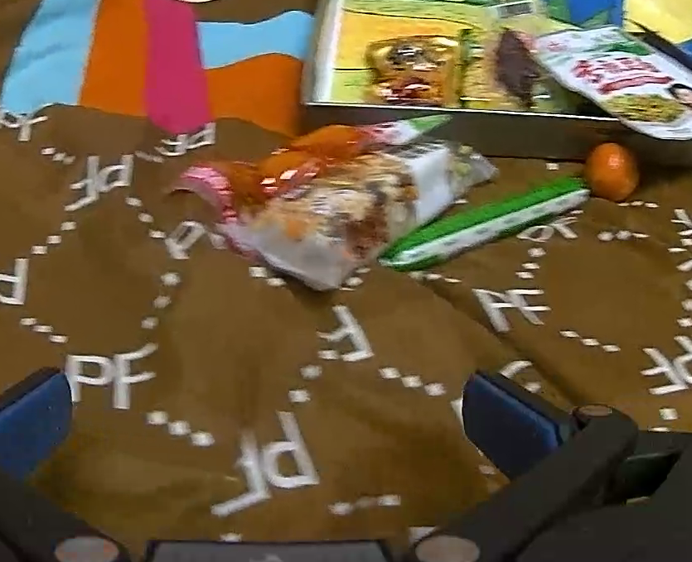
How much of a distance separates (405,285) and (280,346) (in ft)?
0.214

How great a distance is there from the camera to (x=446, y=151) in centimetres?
30.5

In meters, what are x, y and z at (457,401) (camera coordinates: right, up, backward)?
(0.040, -0.043, -0.215)

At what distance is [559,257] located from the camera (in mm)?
277

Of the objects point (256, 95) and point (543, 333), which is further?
point (256, 95)

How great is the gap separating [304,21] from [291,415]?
33.2cm

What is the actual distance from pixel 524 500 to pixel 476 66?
0.367 metres

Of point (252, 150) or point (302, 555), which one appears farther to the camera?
point (252, 150)

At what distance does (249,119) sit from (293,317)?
6.51 inches

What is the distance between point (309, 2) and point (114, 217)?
0.288 m

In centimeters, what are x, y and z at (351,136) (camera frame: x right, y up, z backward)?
(0.4, 7.1, -29.9)

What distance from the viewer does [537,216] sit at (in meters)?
0.311

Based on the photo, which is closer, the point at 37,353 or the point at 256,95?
the point at 37,353

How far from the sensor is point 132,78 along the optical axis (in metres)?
0.350

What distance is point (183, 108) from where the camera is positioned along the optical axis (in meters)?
0.349

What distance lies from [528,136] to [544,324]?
14.2 cm

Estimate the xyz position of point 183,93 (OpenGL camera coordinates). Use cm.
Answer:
(-10.0, 11.7, -36.0)

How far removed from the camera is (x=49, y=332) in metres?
0.211

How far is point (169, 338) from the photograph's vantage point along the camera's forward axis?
209 mm

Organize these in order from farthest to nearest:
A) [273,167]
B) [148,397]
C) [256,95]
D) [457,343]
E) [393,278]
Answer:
[256,95] → [273,167] → [393,278] → [457,343] → [148,397]

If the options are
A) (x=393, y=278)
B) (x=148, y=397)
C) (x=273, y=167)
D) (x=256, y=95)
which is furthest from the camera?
(x=256, y=95)

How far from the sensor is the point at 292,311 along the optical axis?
231 millimetres

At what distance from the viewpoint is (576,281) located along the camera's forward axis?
264mm
